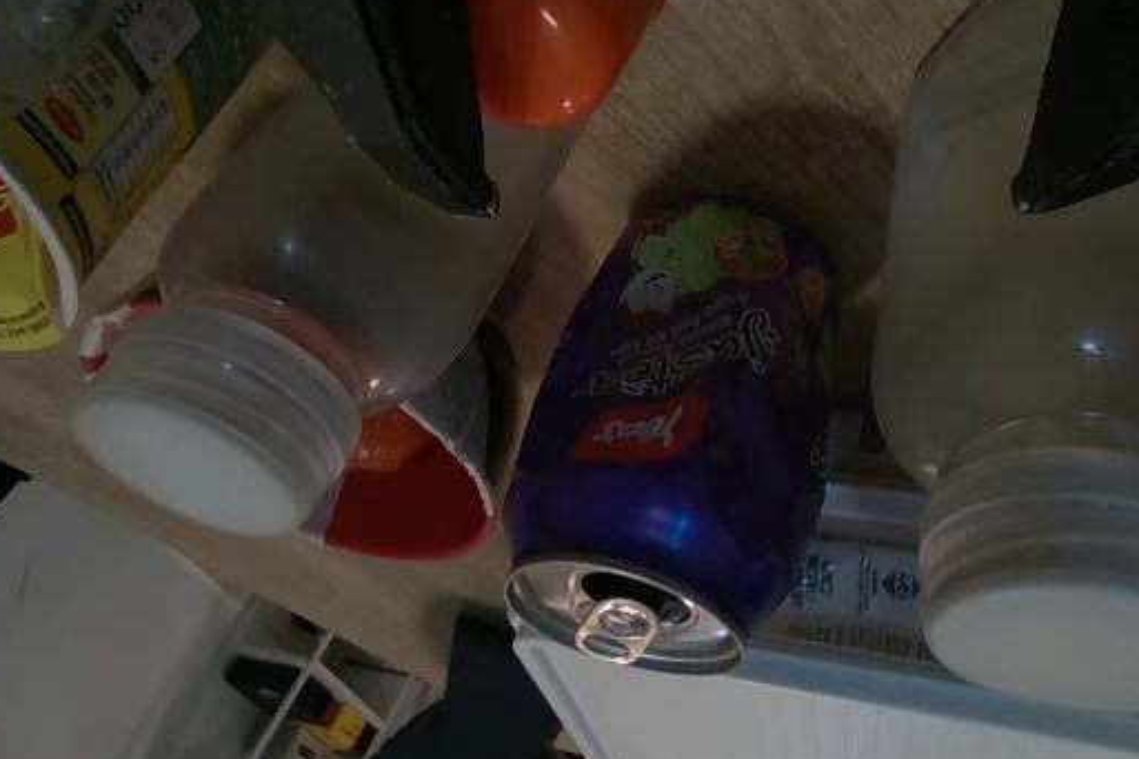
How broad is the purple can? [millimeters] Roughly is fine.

65 millimeters

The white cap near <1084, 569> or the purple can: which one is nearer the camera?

the white cap

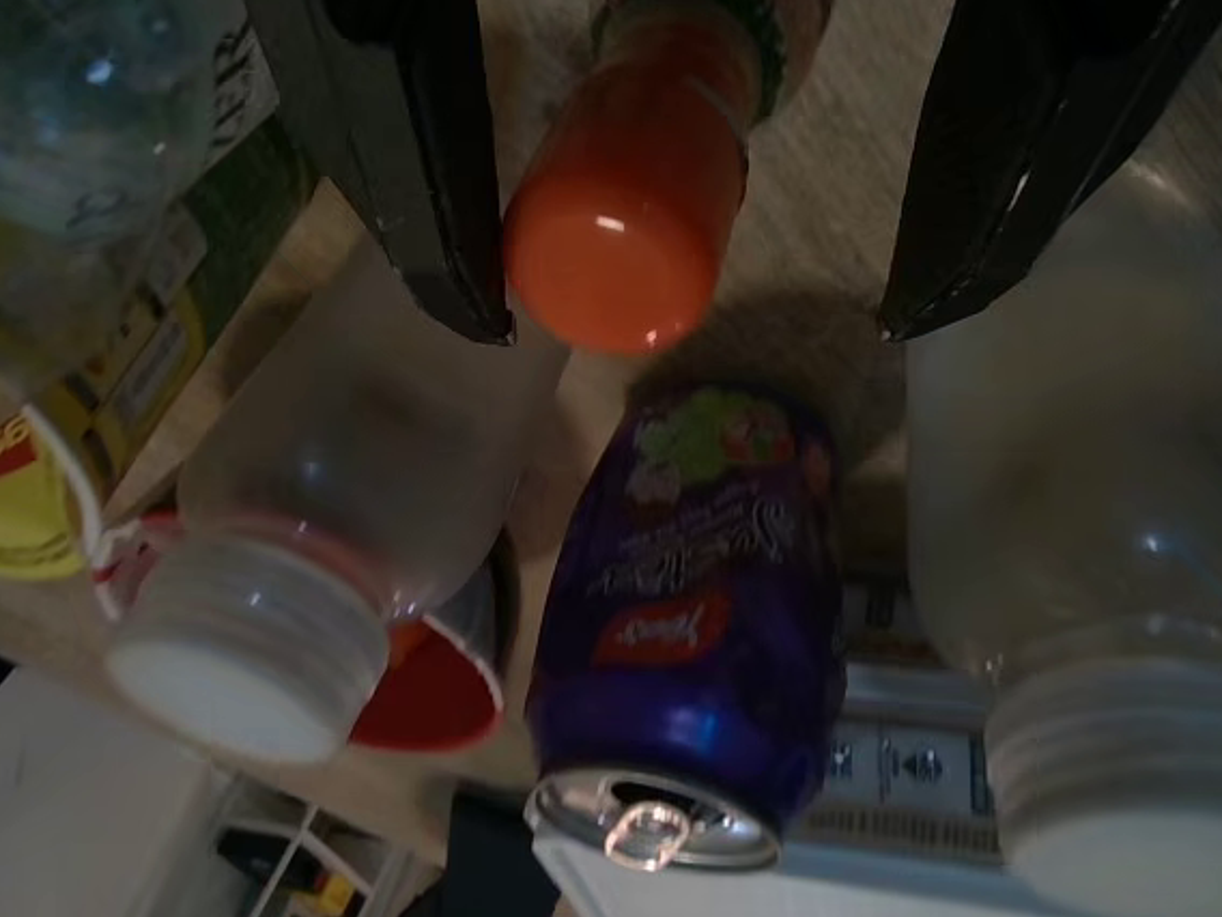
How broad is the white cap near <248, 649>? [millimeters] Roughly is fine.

35 millimeters

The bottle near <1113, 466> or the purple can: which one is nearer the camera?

the bottle

